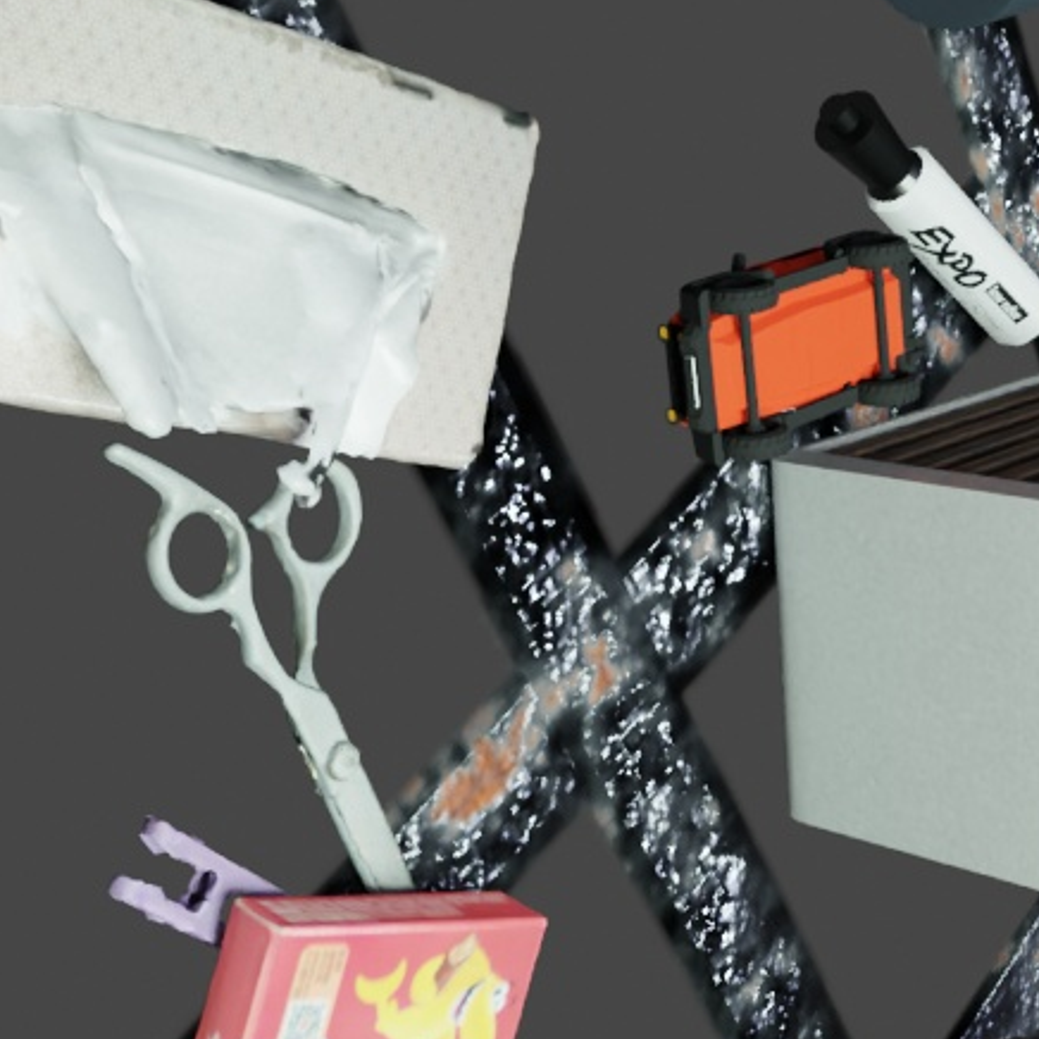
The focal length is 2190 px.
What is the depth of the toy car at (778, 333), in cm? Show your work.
Edges: (670, 379), (914, 323)
True span ≈ 7.2 cm
Apparent span = sqrt((914 - 670)^2 + (379 - 323)^2) = 250 px
Depth = focal length * true span / apparent span = 2190 * 7.2 / 250 = 63.1 cm
